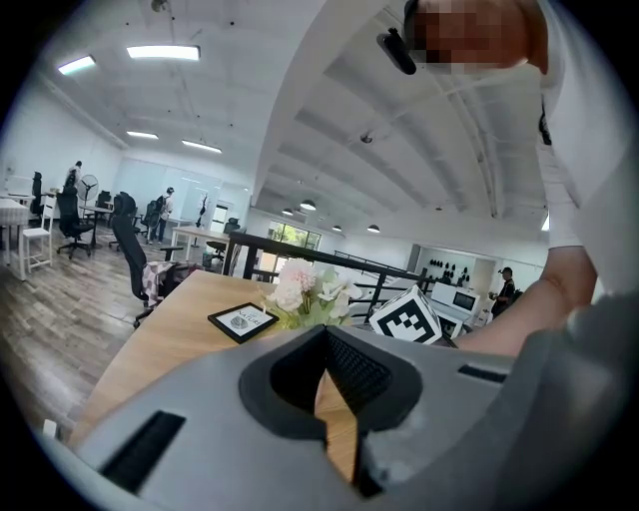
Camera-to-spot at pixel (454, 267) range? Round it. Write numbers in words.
Five hundred twenty-nine centimetres.

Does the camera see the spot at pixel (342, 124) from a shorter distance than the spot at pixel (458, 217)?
Yes.

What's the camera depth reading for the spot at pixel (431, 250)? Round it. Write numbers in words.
Six hundred eight centimetres.

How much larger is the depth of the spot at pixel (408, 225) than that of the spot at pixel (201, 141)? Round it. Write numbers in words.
Two hundred twelve centimetres.

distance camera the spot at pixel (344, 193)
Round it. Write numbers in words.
Five hundred sixty-seven centimetres.

